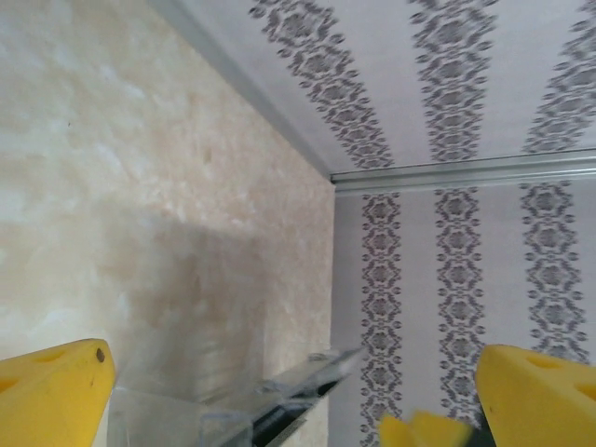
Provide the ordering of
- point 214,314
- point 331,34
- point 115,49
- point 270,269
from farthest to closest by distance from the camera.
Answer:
1. point 270,269
2. point 331,34
3. point 214,314
4. point 115,49

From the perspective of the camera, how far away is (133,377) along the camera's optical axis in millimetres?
237

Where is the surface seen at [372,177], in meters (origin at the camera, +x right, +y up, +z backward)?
(0.153, 0.093, -0.691)

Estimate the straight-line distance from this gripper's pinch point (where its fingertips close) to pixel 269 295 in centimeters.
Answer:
32.8

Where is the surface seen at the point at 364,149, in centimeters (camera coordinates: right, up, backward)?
(11.9, 12.6, -60.1)

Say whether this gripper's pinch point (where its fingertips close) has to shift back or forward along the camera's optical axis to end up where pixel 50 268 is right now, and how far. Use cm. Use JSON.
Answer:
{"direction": "forward", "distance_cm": 9.7}

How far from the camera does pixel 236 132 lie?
36.5 centimetres

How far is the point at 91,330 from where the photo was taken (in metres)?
0.21

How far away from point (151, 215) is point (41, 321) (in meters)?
0.10

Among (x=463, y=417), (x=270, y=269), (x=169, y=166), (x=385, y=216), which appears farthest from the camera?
(x=385, y=216)

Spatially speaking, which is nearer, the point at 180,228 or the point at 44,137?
the point at 44,137

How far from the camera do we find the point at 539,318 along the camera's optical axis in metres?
0.56

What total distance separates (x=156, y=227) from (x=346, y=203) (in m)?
0.51

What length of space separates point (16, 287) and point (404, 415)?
61.1 cm

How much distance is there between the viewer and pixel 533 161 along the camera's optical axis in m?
0.58

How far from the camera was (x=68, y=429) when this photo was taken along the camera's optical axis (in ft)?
0.26

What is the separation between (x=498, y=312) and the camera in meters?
0.58

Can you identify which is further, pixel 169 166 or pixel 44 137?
pixel 169 166

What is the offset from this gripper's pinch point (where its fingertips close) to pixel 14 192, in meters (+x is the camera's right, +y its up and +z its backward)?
(-0.136, 0.051, -0.082)

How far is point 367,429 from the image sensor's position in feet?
2.05

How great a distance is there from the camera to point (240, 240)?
1.198 feet

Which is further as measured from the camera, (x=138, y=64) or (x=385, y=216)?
(x=385, y=216)

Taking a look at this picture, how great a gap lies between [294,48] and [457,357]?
0.53 m

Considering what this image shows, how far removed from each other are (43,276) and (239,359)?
21.2 cm

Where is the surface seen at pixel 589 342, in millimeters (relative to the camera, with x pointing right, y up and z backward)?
(435, -169, -530)

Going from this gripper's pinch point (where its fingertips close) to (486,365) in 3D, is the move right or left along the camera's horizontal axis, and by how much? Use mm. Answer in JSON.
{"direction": "right", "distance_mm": 48}

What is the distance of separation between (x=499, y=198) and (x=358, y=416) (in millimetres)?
446
